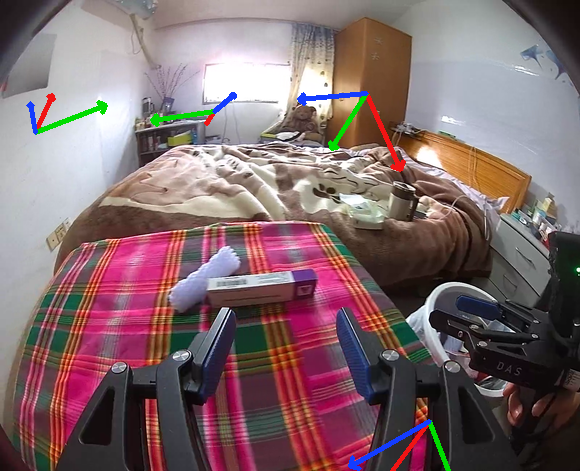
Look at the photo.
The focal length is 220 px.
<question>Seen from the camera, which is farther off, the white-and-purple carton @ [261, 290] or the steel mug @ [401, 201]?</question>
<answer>The steel mug.</answer>
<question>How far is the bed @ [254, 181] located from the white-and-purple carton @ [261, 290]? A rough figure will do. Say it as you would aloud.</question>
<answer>Twenty-two inches.</answer>
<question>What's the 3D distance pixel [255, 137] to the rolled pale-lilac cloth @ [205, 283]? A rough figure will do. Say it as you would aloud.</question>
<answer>Ninety-eight inches.</answer>
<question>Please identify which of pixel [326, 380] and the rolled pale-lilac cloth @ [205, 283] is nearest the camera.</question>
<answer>Pixel [326, 380].</answer>
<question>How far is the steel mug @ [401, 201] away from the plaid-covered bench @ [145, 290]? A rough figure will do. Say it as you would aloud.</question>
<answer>Twenty-nine inches.</answer>
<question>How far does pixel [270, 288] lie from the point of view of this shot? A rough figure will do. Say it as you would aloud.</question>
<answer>Ten inches.</answer>
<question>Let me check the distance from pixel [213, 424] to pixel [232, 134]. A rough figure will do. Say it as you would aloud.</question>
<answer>One hundred four inches.</answer>
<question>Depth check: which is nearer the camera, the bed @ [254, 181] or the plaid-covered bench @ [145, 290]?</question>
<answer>The plaid-covered bench.</answer>
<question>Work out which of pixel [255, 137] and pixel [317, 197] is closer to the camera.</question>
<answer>Pixel [317, 197].</answer>
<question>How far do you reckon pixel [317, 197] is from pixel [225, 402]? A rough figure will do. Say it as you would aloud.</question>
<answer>Twenty-seven inches.</answer>
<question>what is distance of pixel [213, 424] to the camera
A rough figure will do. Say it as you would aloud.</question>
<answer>Six inches.</answer>
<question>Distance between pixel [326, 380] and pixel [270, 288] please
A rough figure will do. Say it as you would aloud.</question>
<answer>Five inches.</answer>
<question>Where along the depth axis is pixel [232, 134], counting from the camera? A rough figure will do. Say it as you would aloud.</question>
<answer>Eighty-eight inches.</answer>
